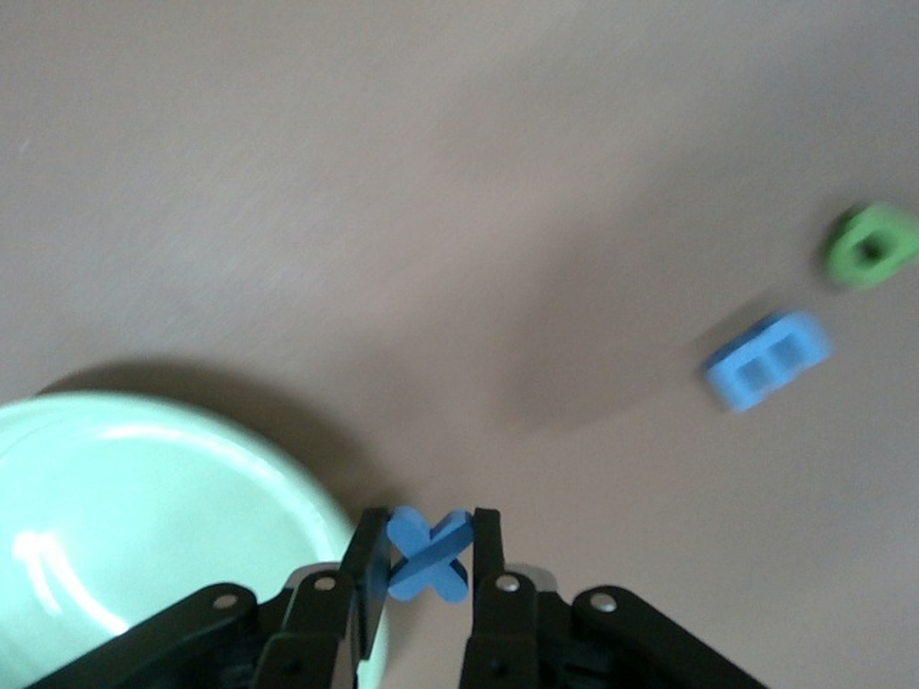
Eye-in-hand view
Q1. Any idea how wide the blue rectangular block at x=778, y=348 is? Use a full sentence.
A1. The estimated width of the blue rectangular block at x=778, y=348 is 25 millimetres.

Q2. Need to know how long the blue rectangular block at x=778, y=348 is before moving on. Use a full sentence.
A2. The span of the blue rectangular block at x=778, y=348 along its longest direction is 45 millimetres.

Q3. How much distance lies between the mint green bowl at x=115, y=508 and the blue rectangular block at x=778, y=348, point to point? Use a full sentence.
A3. The mint green bowl at x=115, y=508 and the blue rectangular block at x=778, y=348 are 274 millimetres apart.

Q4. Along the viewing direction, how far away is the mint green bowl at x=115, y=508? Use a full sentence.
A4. Seen from the camera, the mint green bowl at x=115, y=508 lies at a depth of 232 millimetres.

